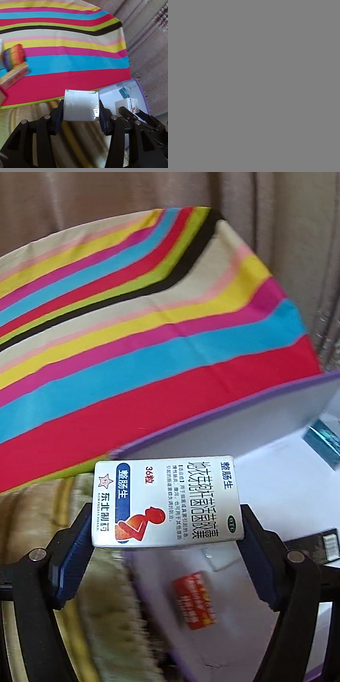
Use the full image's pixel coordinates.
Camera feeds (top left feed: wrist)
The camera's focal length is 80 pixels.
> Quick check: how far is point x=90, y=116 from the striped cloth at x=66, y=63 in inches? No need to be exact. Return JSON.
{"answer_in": 7}
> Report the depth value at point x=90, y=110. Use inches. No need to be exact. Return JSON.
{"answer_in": 4}
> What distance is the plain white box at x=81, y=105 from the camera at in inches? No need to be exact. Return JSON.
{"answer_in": 4}
